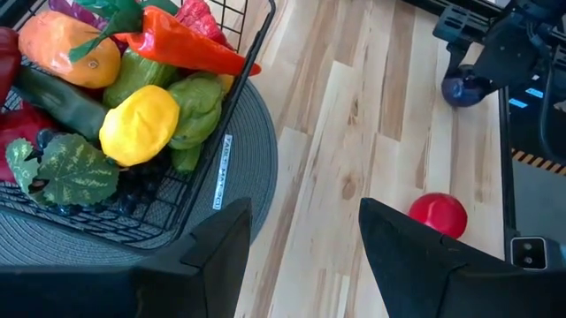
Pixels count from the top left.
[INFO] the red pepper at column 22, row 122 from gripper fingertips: 26.7 centimetres.
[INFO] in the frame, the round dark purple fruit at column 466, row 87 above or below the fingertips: Above.
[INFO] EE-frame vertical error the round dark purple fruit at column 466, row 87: 1.3 centimetres up.
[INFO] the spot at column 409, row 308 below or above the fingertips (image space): Below.
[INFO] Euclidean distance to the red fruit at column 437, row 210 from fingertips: 29.6 centimetres.
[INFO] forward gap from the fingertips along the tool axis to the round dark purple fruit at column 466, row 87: 35.5 centimetres.
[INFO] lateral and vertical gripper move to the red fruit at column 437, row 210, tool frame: 17.4 centimetres right and 11.9 centimetres down.
